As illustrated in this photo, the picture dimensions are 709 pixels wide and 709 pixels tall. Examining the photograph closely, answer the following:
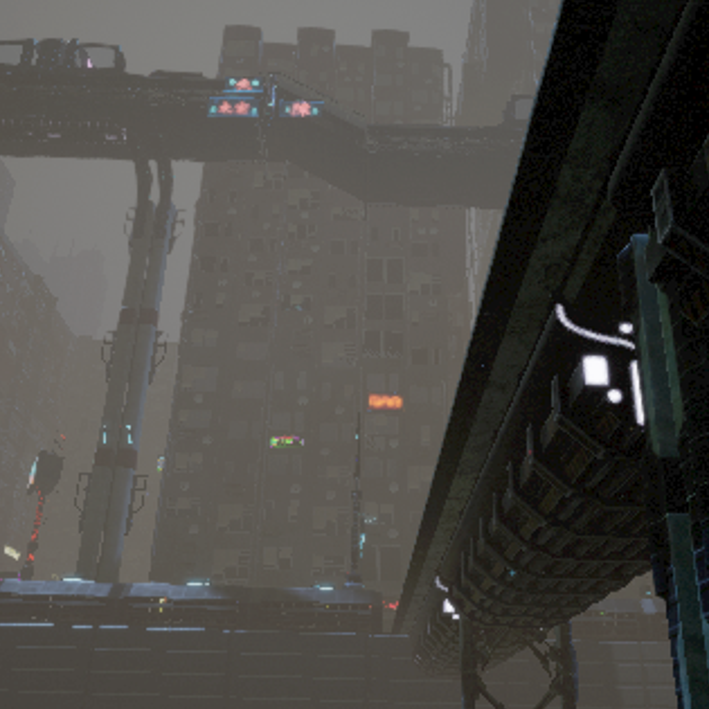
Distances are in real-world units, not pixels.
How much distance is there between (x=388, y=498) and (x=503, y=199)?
63.1 ft

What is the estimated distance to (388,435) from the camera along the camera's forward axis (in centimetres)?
4571

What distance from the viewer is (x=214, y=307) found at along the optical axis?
50700 millimetres

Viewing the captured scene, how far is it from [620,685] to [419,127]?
30.4 metres

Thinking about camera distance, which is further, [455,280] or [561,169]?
[455,280]

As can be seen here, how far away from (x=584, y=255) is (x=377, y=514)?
3672 cm

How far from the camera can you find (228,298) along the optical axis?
5105 centimetres

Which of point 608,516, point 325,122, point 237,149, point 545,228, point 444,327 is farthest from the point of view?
point 444,327

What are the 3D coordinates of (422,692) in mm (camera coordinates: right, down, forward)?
(2906, 14428, 28766)

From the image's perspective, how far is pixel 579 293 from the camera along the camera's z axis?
8635 mm

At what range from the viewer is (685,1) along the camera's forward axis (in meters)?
5.64

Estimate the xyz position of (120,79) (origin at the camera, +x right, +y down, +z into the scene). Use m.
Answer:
(-13.08, -14.94, 44.03)

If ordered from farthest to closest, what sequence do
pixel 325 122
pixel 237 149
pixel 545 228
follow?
1. pixel 237 149
2. pixel 325 122
3. pixel 545 228

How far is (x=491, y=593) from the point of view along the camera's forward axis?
14775 mm

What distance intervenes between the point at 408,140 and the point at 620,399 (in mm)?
36660

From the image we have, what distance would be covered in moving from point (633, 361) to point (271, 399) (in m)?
39.8

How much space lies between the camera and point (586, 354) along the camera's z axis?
8.21m

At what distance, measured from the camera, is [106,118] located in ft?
148

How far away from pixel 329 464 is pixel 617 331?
3925 cm

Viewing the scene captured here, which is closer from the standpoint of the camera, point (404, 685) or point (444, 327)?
point (404, 685)

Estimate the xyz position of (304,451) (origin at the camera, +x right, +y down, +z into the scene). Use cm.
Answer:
(-309, 628, 4516)

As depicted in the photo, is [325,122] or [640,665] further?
[325,122]

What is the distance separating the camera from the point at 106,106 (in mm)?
44625
